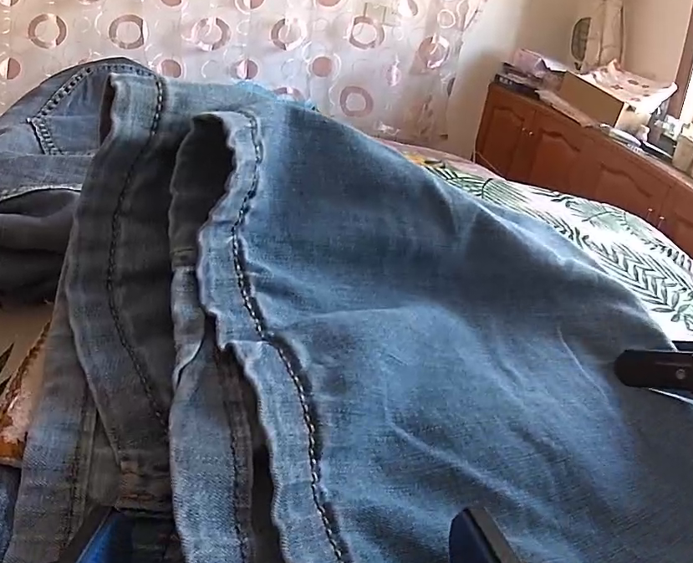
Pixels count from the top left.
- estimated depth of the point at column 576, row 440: 0.15 m
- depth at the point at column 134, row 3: 1.64 m
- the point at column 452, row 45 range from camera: 2.09 m
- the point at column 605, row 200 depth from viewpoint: 1.67 m
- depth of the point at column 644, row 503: 0.14 m
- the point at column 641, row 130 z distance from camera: 1.72 m
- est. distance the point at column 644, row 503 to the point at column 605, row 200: 1.78 m
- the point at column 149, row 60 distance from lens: 1.78 m
